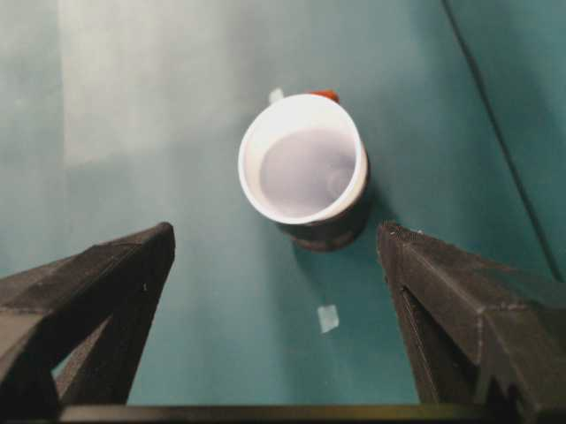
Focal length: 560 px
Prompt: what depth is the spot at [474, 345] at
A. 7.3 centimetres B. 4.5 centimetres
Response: A

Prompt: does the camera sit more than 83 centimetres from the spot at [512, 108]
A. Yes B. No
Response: B

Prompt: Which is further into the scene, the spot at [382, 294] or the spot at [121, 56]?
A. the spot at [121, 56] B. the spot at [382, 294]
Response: A

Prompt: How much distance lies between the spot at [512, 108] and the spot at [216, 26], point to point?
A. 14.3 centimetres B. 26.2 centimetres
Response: B

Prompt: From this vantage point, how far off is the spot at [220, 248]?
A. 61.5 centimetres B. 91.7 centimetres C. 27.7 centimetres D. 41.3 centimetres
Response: D

